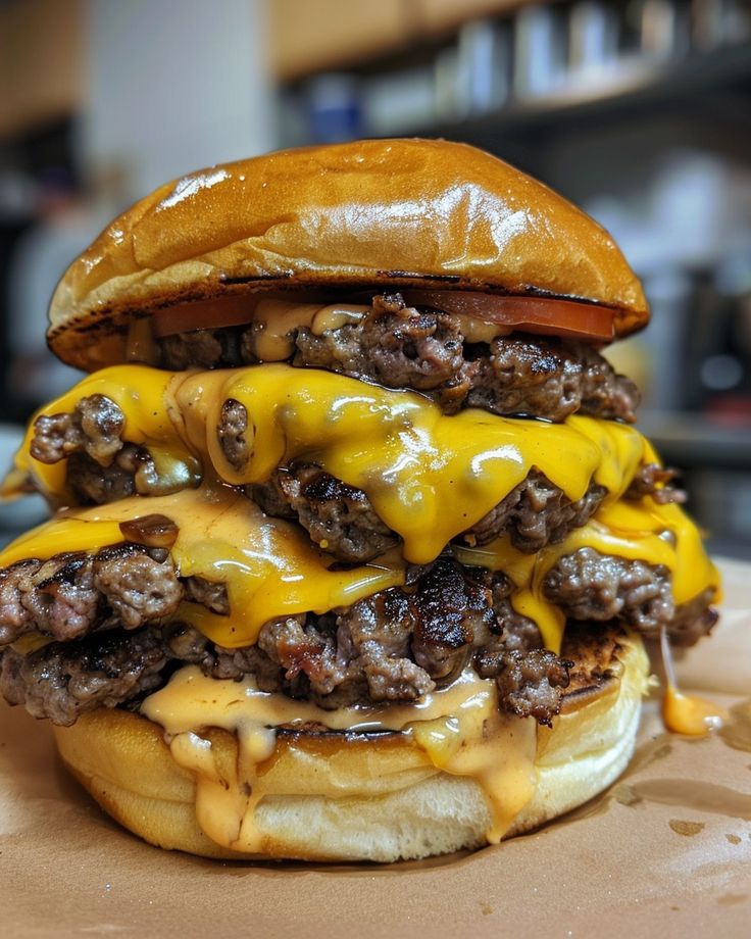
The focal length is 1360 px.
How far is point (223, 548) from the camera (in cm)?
23.1
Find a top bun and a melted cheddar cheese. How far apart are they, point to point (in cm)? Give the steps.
Top bun: pixel (337, 238), depth ≈ 22.9 cm
Melted cheddar cheese: pixel (353, 441), depth ≈ 22.8 cm
Difference in the image plane ≈ 3.4 cm
Depth difference = 22.9 - 22.8 = 0.1 cm
Total distance = sqrt(difference in the image plane^2 + depth difference^2) = sqrt(3.4^2 + 0.1^2) = 3.4 cm
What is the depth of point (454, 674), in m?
0.231
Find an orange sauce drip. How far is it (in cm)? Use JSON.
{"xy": [690, 713], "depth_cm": 27.5}
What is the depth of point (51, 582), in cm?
22.8
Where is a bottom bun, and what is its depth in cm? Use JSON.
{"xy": [365, 775], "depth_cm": 22.5}
